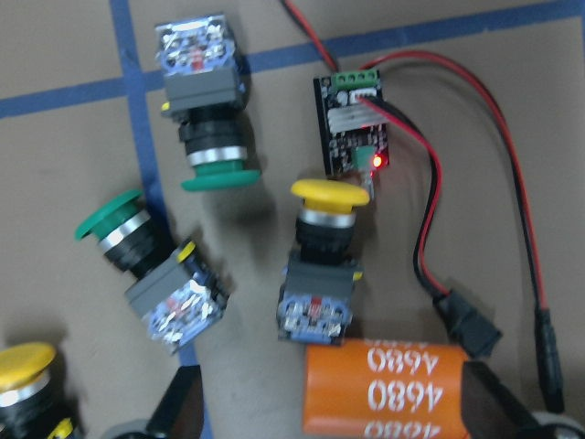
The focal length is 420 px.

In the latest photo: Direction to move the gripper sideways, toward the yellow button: left.
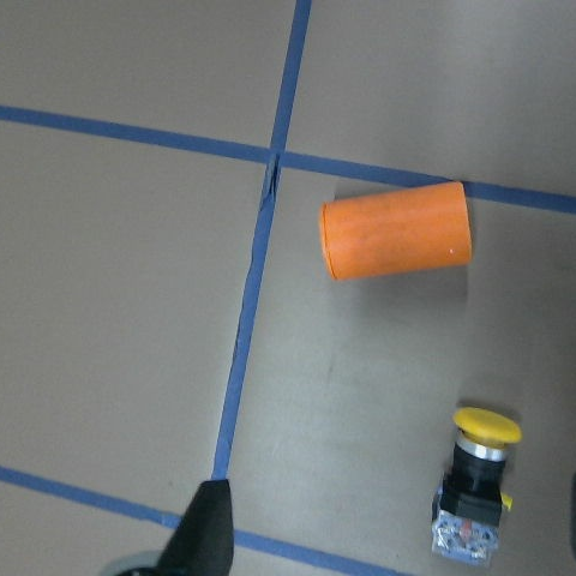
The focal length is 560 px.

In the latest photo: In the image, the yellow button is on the right.
